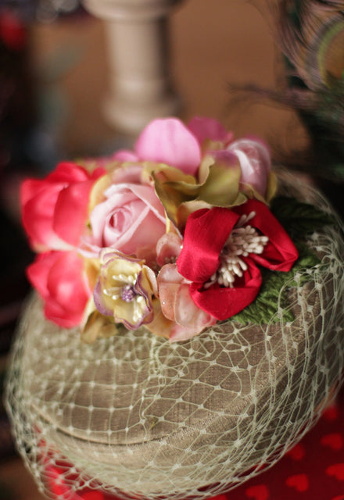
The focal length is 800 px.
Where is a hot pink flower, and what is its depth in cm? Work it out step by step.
Pixel: (175, 143)
Endpoints: (114, 155), (230, 133)
Apparent span = sqrt((230 - 114)^2 + (155 - 133)^2) = 118 px
True span: about 6.9 cm
Depth = focal length * true span / apparent span = 800 * 6.9 / 118 = 46.8 cm
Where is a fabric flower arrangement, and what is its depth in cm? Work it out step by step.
Pixel: (157, 233)
Endpoints: (28, 270), (272, 198)
Apparent span = sqrt((272 - 28)^2 + (270 - 198)^2) = 254 px
True span: about 14.1 cm
Depth = focal length * true span / apparent span = 800 * 14.1 / 254 = 44.4 cm
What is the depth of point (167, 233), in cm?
43.7
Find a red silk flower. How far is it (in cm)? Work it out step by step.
Pixel: (239, 262)
Endpoints: (192, 298), (270, 213)
Apparent span = sqrt((270 - 192)^2 + (298 - 213)^2) = 115 px
True span: about 6.2 cm
Depth = focal length * true span / apparent span = 800 * 6.2 / 115 = 43.1 cm
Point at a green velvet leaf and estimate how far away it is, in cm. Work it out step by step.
Pixel: (274, 288)
Endpoints: (246, 323), (312, 251)
Apparent span = sqrt((312 - 246)^2 + (323 - 251)^2) = 98 px
True span: about 5.3 cm
Depth = focal length * true span / apparent span = 800 * 5.3 / 98 = 43.3 cm
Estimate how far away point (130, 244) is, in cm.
44.7
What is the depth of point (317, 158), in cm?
54.1
